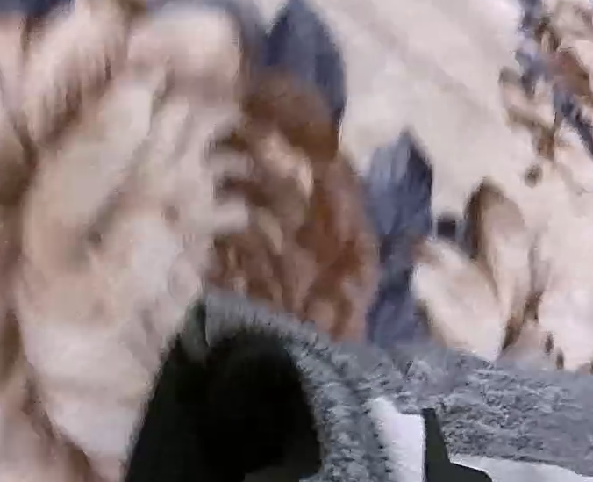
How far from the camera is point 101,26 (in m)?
0.150

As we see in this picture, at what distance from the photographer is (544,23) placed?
270 mm

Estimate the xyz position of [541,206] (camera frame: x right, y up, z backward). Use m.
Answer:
(0.116, 0.018, -0.236)

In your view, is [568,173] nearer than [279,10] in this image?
No

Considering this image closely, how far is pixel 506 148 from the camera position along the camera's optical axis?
0.232 m

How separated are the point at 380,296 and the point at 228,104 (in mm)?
83

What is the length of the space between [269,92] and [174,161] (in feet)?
0.144

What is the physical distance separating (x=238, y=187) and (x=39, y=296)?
2.70 inches

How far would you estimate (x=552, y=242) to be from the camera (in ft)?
0.766

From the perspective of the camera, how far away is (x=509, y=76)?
24.4 centimetres

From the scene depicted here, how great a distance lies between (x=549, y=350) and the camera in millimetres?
219

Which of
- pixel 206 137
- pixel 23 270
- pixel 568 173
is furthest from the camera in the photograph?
pixel 568 173

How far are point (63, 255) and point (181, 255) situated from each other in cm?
3.4

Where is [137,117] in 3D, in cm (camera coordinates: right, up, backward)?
(-4.8, 3.7, -15.2)

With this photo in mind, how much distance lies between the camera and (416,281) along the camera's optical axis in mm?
194

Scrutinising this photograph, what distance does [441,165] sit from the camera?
0.695ft

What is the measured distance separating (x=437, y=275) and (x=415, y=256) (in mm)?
12

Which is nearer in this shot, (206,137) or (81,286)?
(81,286)

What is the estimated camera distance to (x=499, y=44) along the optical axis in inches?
9.71

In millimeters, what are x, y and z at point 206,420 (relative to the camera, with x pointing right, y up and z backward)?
(-23, -44, -128)

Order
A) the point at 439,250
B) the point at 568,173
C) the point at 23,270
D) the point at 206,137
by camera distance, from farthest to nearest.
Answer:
1. the point at 568,173
2. the point at 439,250
3. the point at 206,137
4. the point at 23,270

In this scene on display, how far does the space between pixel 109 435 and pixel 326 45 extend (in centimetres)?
15.3
